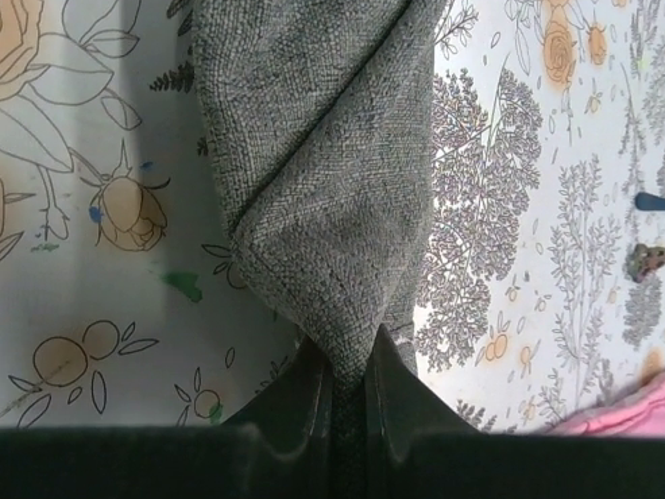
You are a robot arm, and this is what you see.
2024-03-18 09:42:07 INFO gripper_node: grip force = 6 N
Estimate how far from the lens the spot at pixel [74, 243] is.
128 mm
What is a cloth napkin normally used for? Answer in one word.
Wiping
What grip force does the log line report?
The log line reports a grip force of 6 N.
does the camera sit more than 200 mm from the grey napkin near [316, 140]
No
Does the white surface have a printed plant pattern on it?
Yes, it is printed with flowers, leaves and branches.
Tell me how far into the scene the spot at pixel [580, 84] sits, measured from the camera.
264 mm
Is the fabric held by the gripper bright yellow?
No, it's grey.
